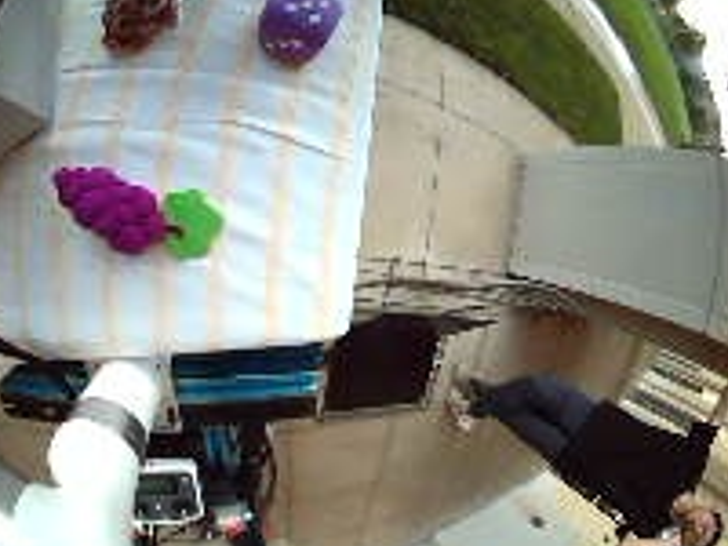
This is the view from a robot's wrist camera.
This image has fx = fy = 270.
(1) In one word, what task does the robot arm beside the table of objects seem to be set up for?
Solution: grasping
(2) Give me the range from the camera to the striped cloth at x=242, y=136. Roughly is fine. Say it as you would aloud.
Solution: twenty-seven centimetres
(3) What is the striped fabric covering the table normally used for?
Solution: It is used to cover and protect a tabletop.
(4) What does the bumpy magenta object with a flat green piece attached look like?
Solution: a toy bunch of grapes
